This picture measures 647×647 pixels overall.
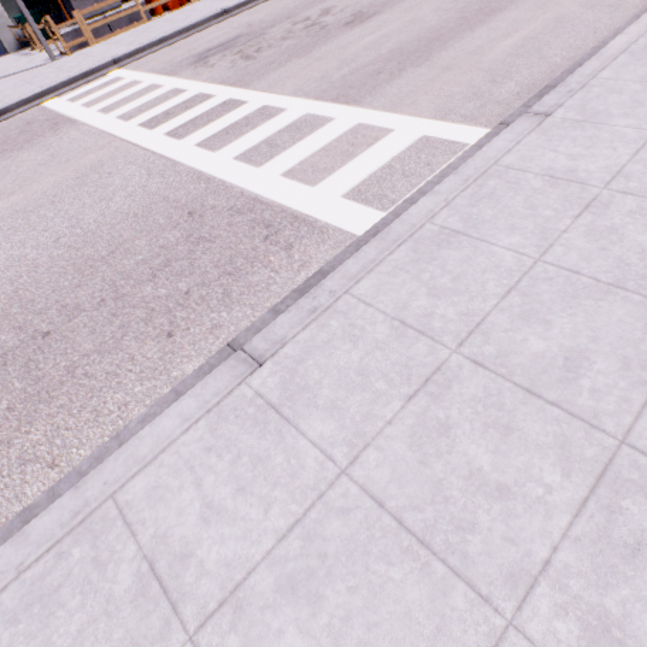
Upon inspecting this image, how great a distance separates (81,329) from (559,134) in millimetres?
6354

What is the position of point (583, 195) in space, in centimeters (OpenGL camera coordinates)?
(269, 134, -459)

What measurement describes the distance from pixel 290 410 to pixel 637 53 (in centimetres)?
733

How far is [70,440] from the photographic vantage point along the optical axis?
4.42 meters

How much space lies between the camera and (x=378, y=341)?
3.96m

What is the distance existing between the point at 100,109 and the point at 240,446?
12.3 meters

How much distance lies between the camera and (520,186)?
194 inches

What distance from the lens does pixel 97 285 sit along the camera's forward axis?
20.1 ft

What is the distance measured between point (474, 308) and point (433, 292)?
16.2 inches

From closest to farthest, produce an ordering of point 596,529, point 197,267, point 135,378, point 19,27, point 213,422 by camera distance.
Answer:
1. point 596,529
2. point 213,422
3. point 135,378
4. point 197,267
5. point 19,27

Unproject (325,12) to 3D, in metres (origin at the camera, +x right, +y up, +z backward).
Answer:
(0.07, 10.11, -13.94)

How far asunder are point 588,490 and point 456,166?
436cm

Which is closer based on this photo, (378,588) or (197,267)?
(378,588)

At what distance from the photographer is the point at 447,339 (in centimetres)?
379

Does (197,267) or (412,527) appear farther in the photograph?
(197,267)

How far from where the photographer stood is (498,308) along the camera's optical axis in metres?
3.88

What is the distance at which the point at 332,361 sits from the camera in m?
3.94

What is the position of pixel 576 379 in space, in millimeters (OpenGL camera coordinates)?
(1816, -388, -3283)

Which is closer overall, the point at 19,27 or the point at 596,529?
the point at 596,529

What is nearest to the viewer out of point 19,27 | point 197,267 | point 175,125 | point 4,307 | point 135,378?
point 135,378

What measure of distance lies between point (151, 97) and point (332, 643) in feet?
42.8

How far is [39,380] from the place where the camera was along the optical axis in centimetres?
511

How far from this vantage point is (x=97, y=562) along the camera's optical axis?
3267mm
